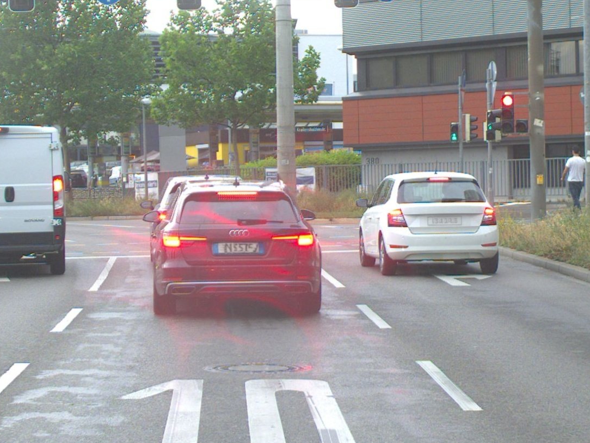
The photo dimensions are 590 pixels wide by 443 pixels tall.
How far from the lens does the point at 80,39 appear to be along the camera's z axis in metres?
68.6

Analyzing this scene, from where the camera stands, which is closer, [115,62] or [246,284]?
[246,284]

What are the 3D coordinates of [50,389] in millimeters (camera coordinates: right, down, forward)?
(-1682, 1149, 12861)

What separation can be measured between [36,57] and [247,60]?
8.94 metres

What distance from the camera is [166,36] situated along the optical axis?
7006cm

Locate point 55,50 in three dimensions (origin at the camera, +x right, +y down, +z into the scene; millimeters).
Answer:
(-8819, -6248, 68778)

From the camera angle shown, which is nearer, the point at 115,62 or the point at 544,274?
the point at 544,274

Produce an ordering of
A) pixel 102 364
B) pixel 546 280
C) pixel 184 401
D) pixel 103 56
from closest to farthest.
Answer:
pixel 184 401 < pixel 102 364 < pixel 546 280 < pixel 103 56

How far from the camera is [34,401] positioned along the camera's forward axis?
12551mm

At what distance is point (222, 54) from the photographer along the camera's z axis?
210 ft

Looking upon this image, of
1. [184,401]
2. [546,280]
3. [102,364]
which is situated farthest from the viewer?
[546,280]

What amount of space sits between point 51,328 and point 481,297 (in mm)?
5764

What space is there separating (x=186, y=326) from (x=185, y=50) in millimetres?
45590

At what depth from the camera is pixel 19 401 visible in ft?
40.6

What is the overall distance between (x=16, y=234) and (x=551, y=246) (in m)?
8.51

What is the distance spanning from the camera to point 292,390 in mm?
12945

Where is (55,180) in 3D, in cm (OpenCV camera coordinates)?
(-351, -60, 2738)

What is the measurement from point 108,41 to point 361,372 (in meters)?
54.8

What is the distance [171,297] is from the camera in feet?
63.9

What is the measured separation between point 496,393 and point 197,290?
6849 millimetres

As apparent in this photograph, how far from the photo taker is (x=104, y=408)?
12.0m

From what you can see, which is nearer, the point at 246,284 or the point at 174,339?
the point at 174,339

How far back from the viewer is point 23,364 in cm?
1433
